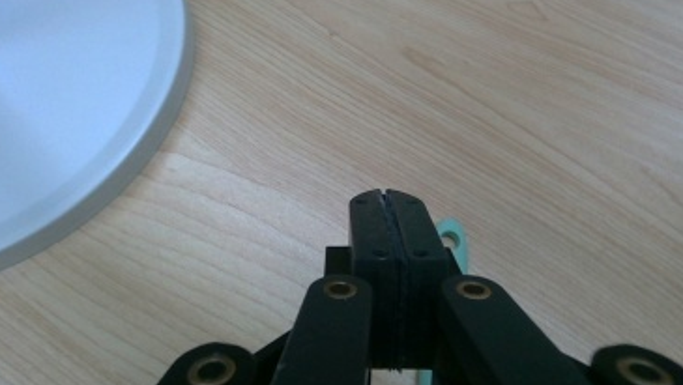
> Of the point at (x=532, y=6) and the point at (x=277, y=303), which is a longer way from the camera?
the point at (x=532, y=6)
> Distance, the point at (x=532, y=6) to the point at (x=214, y=303)?
8.2 inches
> Checking: how far is the point at (x=476, y=215) from my camera right now?
6.5 inches
> Please report the distance between the lens and the point at (x=534, y=21).
8.0 inches
> If I'm looking through this camera, how far away is the point at (x=96, y=341)?
5.8 inches
> Depth estimate for the point at (x=118, y=200), please.
6.6 inches
